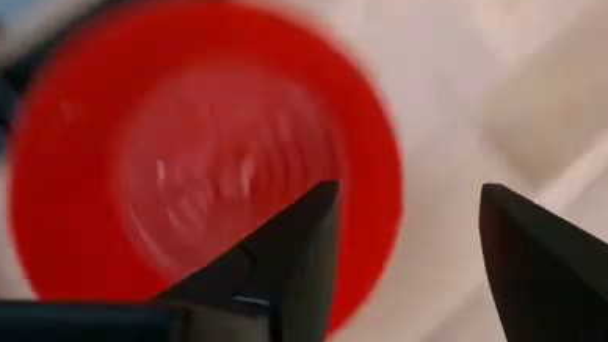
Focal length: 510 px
Which side would I find the red bowl at 202,163 on relative to my fingers, left or right?
Answer: left
how far is the red bowl at 202,163 in front of gripper along the direction its pointing
(in inches) A rough figure will do. Number only.
Answer: 3
